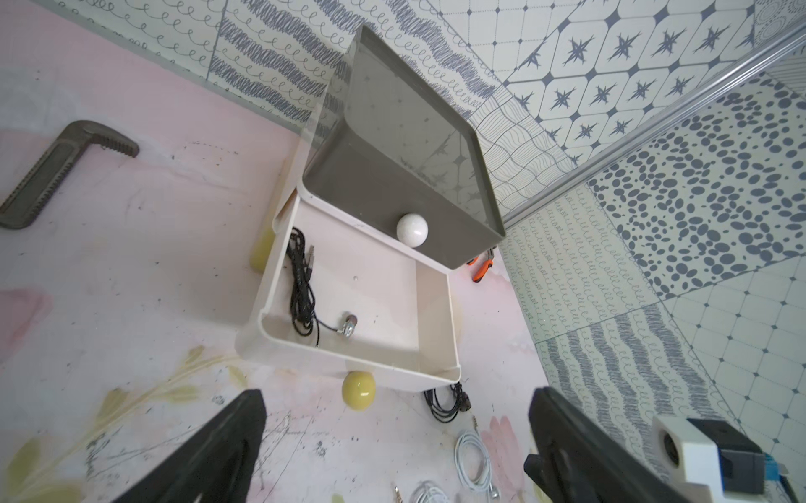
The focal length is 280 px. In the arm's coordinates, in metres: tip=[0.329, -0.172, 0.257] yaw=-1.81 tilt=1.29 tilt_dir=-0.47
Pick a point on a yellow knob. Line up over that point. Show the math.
Yellow knob: at (359, 381)
Where the gripper would land: (221, 474)
Error right in the image ≈ 0.059 m
Error up in the image ≈ 0.051 m
Image right, in the arm's axes = (cos(yaw), sin(yaw)) = (cos(-1.81), sin(-1.81)) = (-0.237, -0.972)
Image up, in the arm's axes = (-sin(yaw), cos(yaw)) = (0.972, -0.237)
Move = error right * image right + error up * image up = 0.059 * (-0.237, -0.972) + 0.051 * (0.972, -0.237) = (0.036, -0.069) m
Goal = tip + move = (0.329, -0.172) + (0.036, -0.069) = (0.365, -0.241) m
Length of the move = sqrt(0.036^2 + (-0.069)^2) = 0.078 m
Lined up already (within 0.02 m)? 0.078 >= 0.02, so no
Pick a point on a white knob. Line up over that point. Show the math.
White knob: at (412, 226)
Where the gripper would land: (221, 474)
Error right in the image ≈ 0.054 m
Error up in the image ≈ 0.152 m
Image right, in the arm's axes = (cos(yaw), sin(yaw)) = (cos(-1.81), sin(-1.81)) = (-0.237, -0.972)
Image up, in the arm's axes = (-sin(yaw), cos(yaw)) = (0.972, -0.237)
Move = error right * image right + error up * image up = 0.054 * (-0.237, -0.972) + 0.152 * (0.972, -0.237) = (0.135, -0.089) m
Goal = tip + move = (0.329, -0.172) + (0.135, -0.089) = (0.464, -0.261) m
Length of the move = sqrt(0.135^2 + (-0.089)^2) = 0.162 m
Lined up already (within 0.02 m)? 0.162 >= 0.02, so no
